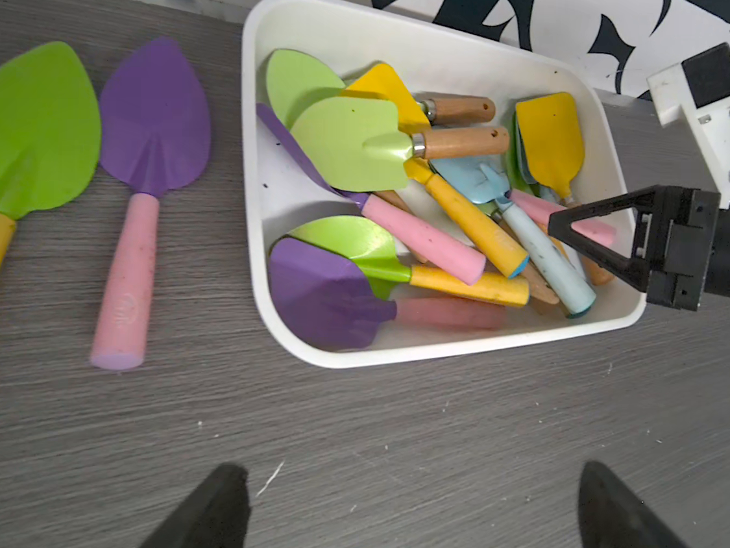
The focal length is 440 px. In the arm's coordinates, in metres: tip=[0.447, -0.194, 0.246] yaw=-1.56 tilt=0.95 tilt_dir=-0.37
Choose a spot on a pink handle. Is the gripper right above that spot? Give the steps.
Pink handle: at (119, 344)
Where the gripper would land: (242, 455)
Offset right in the picture ≈ -0.076 m
Offset up in the picture ≈ 0.054 m
Picture right, in the arm's axes = (cos(yaw), sin(yaw)) = (cos(-1.56), sin(-1.56)) = (0.011, -1.000)
Picture up, in the arm's axes = (-sin(yaw), cos(yaw)) = (1.000, 0.011)
Move = offset right × picture right + offset up × picture up = -0.076 × (0.011, -1.000) + 0.054 × (1.000, 0.011) = (0.053, 0.077) m
Goal = tip + move = (0.447, -0.194) + (0.053, 0.077) = (0.500, -0.117) m
Distance to move = √(0.053² + 0.077²) = 0.093 m
Lined up (within 0.02 m)? 0.093 ≥ 0.02, so no
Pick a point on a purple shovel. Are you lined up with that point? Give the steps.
Purple shovel: at (154, 106)
Where the gripper would land: (242, 455)
Offset right in the picture ≈ -0.090 m
Offset up in the picture ≈ 0.212 m
Picture right, in the arm's axes = (cos(yaw), sin(yaw)) = (cos(-1.56), sin(-1.56)) = (0.011, -1.000)
Picture up, in the arm's axes = (-sin(yaw), cos(yaw)) = (1.000, 0.011)
Move = offset right × picture right + offset up × picture up = -0.090 × (0.011, -1.000) + 0.212 × (1.000, 0.011) = (0.211, 0.092) m
Goal = tip + move = (0.447, -0.194) + (0.211, 0.092) = (0.658, -0.102) m
Distance to move = √(0.211² + 0.092²) = 0.230 m
Lined up (within 0.02 m)? 0.230 ≥ 0.02, so no
